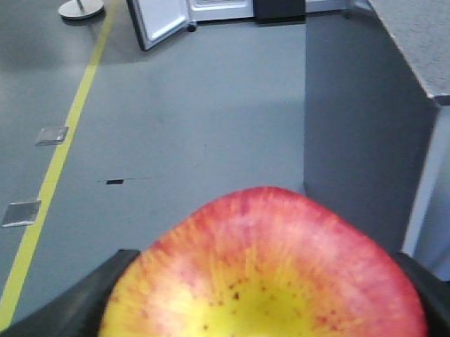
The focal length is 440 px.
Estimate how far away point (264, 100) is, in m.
2.034
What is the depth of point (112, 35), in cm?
258.6
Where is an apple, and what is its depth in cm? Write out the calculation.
Location: (264, 300)
Edge pixels: (112, 293), (415, 293)
Size in the image = 415 - 112 = 303 px
Real size ≈ 6.1 cm
Depth = focal length × real size / size in the image = 440 × 6.1 / 303 = 8.9 cm
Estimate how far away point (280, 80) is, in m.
2.145
